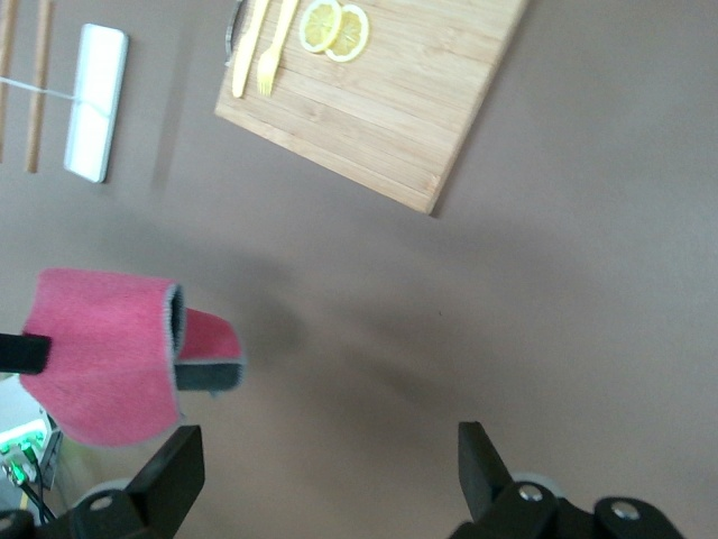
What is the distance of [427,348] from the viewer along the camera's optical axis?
46.9 cm

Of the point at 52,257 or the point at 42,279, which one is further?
the point at 52,257

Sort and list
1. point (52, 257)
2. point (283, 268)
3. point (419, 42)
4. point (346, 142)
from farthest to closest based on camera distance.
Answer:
point (52, 257) > point (283, 268) > point (346, 142) > point (419, 42)

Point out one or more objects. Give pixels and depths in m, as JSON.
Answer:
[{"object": "cloth", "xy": [108, 354], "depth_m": 0.334}]

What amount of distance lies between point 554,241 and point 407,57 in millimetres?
239

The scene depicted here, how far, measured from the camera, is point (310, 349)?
54.1 centimetres

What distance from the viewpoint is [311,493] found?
0.553 meters

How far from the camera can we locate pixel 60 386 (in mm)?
333

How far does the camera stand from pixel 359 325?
50.7cm

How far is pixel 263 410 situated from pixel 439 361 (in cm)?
26.2

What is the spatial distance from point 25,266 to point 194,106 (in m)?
0.542

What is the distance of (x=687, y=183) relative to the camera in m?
0.355

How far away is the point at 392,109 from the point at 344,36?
0.104 metres

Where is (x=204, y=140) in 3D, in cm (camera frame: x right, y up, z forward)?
(-22.1, 18.3, 60.8)

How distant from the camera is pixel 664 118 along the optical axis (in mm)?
360

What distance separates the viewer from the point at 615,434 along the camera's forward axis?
15.33 inches

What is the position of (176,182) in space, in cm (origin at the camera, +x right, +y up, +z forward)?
(-27.3, 13.1, 63.8)

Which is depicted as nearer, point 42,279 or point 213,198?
point 42,279
